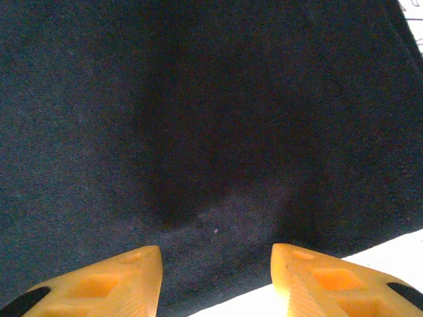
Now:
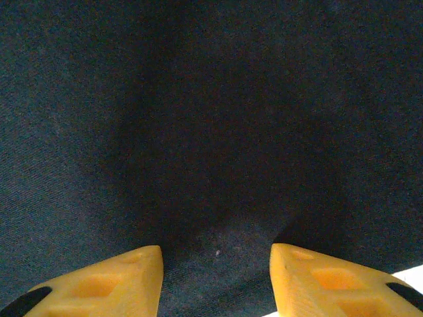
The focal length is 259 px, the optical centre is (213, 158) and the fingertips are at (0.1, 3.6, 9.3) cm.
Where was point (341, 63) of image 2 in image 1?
[319, 62]
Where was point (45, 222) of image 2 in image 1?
[65, 203]
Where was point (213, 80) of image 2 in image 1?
[212, 74]
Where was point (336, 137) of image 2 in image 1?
[316, 126]
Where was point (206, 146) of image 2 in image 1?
[207, 135]
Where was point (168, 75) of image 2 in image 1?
[174, 70]
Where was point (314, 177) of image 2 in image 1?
[301, 162]
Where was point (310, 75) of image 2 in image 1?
[295, 73]
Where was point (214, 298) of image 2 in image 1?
[213, 274]
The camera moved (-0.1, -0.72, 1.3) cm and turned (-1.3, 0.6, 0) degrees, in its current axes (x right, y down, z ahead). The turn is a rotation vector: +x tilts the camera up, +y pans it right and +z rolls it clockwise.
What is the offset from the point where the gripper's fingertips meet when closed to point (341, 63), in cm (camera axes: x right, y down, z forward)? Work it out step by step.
Match in image 1: (319, 62)
Lens distortion: small
With the camera's turn undone = (319, 62) rotated by (1.3, -0.6, 0) degrees = (317, 56)
Shift in x = 317 - 341 = -24 px
Pixels from centre = 317 - 213 = 104 px
Depth = (focal length · move right - pixels from centre · move ahead) / shift = (259 · (-0.1) - 104 · 1.3) / (-24) = (-25.9 - 135.2) / (-24) = -161.1 / (-24) = 6.7 cm
Right of the camera = (x - centre x) · depth / focal length = (341 - 213) · 6.7 / 259 = 3.3 cm
Down from the camera = (y - centre y) · depth / focal length = (63 - 158) · 6.7 / 259 = -2.5 cm
From the fingertips = (right, down, depth) - fingertips = (3.3, -2.5, 6.7) - (0.1, 3.6, 9.3) = (3.2, -6.1, -2.6) cm
Would closing now pinch that exact spot? no
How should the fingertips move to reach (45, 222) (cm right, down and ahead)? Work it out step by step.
Match in image 1: (65, 203)
Lens distortion: small
With the camera's turn undone = (65, 203) rotated by (1.3, -0.6, 0) degrees = (62, 197)
Shift in y = 197 - 222 = -25 px
Pixels from centre = 197 - 158 = 39 px
Depth = (focal length · move down - pixels from centre · move ahead) / shift = (259 · (-0.72) - 39 · 1.3) / (-25) = (-186.48 - 50.7) / (-25) = -237.18 / (-25) = 9.5 cm
Right of the camera = (x - centre x) · depth / focal length = (45 - 213) · 9.5 / 259 = -6.2 cm
Down from the camera = (y - centre y) · depth / focal length = (222 - 158) · 9.5 / 259 = 2.3 cm
From the fingertips = (right, down, depth) - fingertips = (-6.2, 2.3, 9.5) - (0.1, 3.6, 9.3) = (-6.3, -1.3, 0.2) cm
Would closing now pinch that exact spot? no
